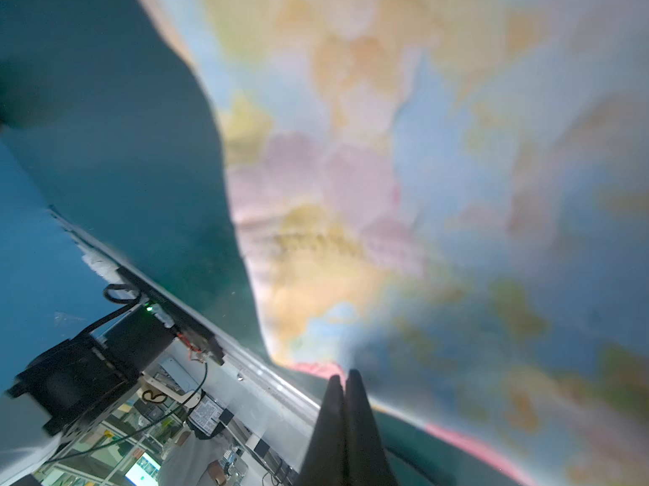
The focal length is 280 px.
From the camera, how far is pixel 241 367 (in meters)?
0.364

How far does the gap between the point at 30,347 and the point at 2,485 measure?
0.451 metres

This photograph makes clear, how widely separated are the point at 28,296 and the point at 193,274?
20.46 inches

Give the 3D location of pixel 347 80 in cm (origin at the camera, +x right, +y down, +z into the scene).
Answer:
(0.4, -2.7, 4.9)

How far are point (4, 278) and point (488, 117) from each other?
0.745 m

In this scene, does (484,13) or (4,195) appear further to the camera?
(4,195)

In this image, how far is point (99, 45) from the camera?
12.2 cm

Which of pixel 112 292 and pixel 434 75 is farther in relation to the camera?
pixel 112 292

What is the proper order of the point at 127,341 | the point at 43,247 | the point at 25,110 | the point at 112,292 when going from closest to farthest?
1. the point at 25,110
2. the point at 127,341
3. the point at 112,292
4. the point at 43,247

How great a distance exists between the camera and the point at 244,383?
0.395 m

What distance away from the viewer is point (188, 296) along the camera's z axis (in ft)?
1.013

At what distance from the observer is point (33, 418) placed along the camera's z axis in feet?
0.886

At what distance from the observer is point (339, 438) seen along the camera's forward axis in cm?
6.9

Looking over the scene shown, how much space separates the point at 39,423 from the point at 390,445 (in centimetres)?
30.4

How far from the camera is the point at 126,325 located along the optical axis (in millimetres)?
365

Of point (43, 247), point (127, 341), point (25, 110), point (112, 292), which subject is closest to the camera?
point (25, 110)

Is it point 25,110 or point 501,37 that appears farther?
point 25,110

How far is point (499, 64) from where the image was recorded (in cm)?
4.2

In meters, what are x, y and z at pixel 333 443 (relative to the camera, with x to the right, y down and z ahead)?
(0.002, 0.043, 0.067)

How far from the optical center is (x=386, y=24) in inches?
1.71

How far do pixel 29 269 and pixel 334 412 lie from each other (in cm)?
70.4

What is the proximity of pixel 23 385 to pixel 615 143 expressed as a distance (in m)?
0.430

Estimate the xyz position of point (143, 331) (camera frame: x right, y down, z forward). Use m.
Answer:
(-0.221, 0.100, 0.365)
